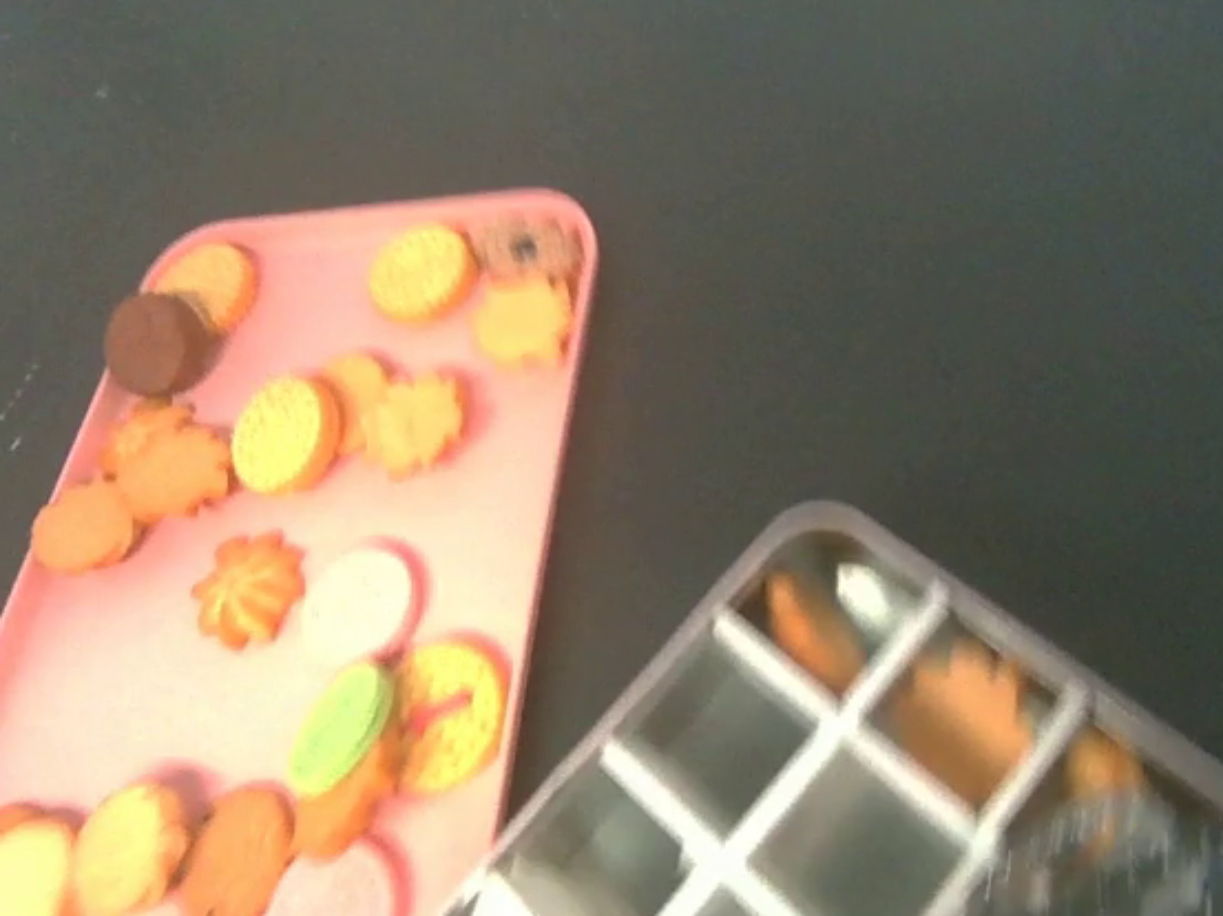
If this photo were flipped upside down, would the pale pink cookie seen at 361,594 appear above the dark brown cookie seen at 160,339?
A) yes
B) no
A
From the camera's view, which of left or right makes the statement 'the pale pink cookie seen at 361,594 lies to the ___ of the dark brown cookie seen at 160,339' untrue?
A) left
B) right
A
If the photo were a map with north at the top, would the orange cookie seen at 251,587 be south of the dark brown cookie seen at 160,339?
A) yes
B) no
A
